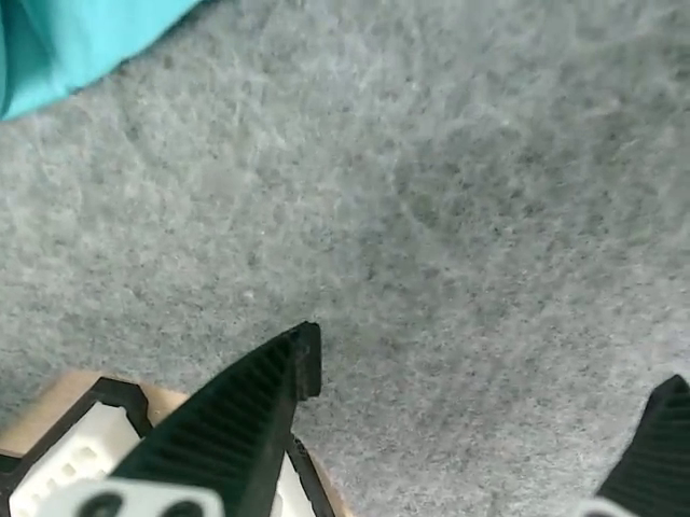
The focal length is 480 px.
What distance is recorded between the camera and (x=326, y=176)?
0.127 m

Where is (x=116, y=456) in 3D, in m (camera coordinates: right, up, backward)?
(-0.077, -0.064, -0.157)

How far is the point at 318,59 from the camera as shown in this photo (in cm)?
11.5

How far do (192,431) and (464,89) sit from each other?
0.095 meters

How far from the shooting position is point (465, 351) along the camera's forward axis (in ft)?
0.497

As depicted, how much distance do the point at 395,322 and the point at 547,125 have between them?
0.069m

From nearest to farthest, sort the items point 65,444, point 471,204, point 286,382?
point 286,382 → point 471,204 → point 65,444

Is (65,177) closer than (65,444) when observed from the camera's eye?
Yes

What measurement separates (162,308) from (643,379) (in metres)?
0.152

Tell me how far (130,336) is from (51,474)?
55 millimetres

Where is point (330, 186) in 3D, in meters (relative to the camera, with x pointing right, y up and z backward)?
(-0.007, 0.019, -0.129)

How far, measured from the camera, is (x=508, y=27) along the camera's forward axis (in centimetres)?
11.0

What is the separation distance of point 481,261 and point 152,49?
10.0 cm

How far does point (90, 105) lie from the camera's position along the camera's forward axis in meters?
0.121

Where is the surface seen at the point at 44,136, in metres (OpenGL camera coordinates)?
(-0.080, 0.032, -0.125)

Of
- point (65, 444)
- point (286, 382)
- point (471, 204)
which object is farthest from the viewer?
point (65, 444)

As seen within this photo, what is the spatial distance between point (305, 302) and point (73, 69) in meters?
0.083

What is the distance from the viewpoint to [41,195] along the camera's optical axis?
13.3 cm

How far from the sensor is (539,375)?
0.155 m

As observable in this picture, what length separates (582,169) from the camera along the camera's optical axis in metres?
0.124

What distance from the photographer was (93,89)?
4.71 inches

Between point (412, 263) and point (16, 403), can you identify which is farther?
point (16, 403)
